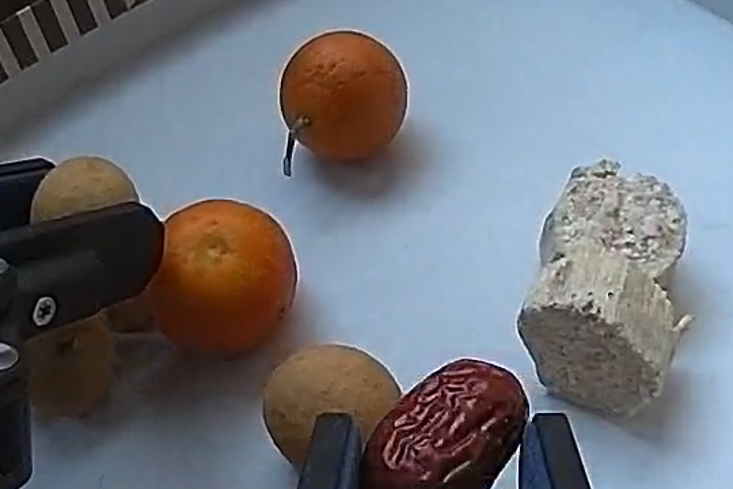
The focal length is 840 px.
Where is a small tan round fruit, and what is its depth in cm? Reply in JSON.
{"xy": [323, 378], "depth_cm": 15.1}
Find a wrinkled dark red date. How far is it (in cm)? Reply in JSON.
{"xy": [452, 432], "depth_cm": 11.5}
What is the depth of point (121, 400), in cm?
17.7
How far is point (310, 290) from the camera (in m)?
0.19
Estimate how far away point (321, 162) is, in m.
0.22
